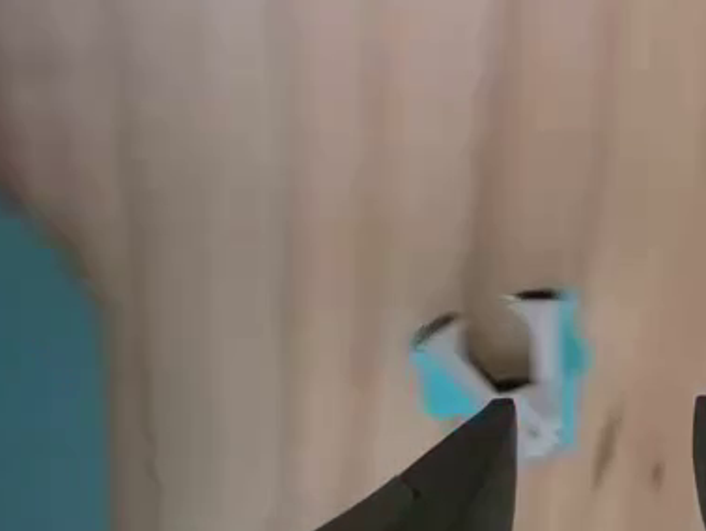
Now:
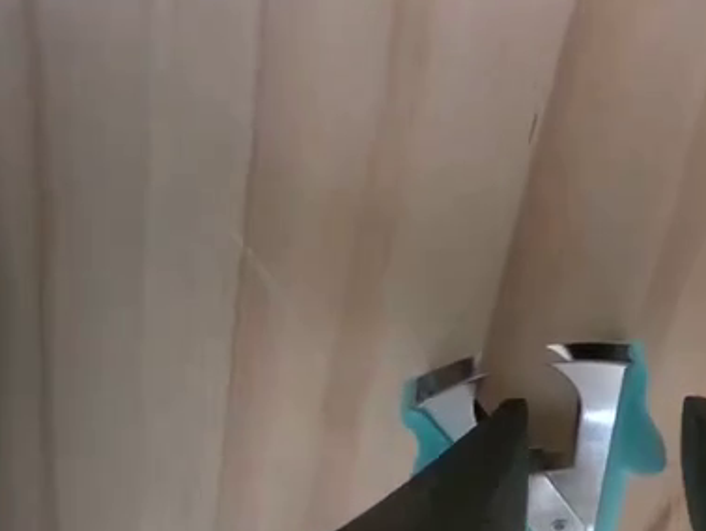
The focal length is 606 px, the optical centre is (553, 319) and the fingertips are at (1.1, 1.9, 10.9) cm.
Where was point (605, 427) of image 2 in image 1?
[554, 349]
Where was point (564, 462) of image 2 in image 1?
[530, 380]
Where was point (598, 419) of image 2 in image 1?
[547, 343]
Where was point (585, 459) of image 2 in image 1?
[543, 375]
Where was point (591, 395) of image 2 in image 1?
[538, 326]
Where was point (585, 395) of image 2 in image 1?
[534, 326]
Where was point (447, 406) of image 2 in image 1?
[439, 343]
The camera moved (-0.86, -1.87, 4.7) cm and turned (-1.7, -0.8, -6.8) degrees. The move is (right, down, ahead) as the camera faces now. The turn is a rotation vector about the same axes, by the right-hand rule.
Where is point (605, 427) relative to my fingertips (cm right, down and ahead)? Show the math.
Match in image 1: (554, 349)
Lens distortion: small
Without the rotation = (554, 349) rotated by (1.7, 0.8, 6.8) degrees = (560, 331)
Shift in y = 331 - 427 = -96 px
Pixels from centre = 331 - 319 = 12 px
Depth = (focal length * move down - pixels from centre * move ahead) / shift = (606 * (-1.87) - 12 * 4.7) / (-96) = (-1133.22 - 56.4) / (-96) = -1189.62 / (-96) = 12.4 cm
Right of the camera = (x - centre x) * depth / focal length = (605 - 553) * 12.4 / 606 = 1.1 cm
Down from the camera = (y - centre y) * depth / focal length = (427 - 319) * 12.4 / 606 = 2.2 cm
From the fingertips = (right, down, depth) - fingertips = (1.1, 2.2, 12.4) - (1.1, 1.9, 10.9) = (0.0, 0.3, 1.5) cm
If I closed now, would that point be between the fingertips? maybe
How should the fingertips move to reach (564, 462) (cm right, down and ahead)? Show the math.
Match in image 1: (530, 380)
Lens distortion: small
Without the rotation = (530, 380) rotated by (1.7, 0.8, 6.8) degrees = (533, 359)
Shift in y = 359 - 462 = -103 px
Pixels from centre = 359 - 319 = 40 px
Depth = (focal length * move down - pixels from centre * move ahead) / shift = (606 * (-1.87) - 40 * 4.7) / (-103) = (-1133.22 - 188) / (-103) = -1321.22 / (-103) = 12.8 cm
Right of the camera = (x - centre x) * depth / focal length = (564 - 553) * 12.8 / 606 = 0.2 cm
Down from the camera = (y - centre y) * depth / focal length = (462 - 319) * 12.8 / 606 = 3.0 cm
From the fingertips = (right, down, depth) - fingertips = (0.2, 3.0, 12.8) - (1.1, 1.9, 10.9) = (-0.9, 1.1, 1.9) cm
If I closed now, would that point be between the fingertips? maybe
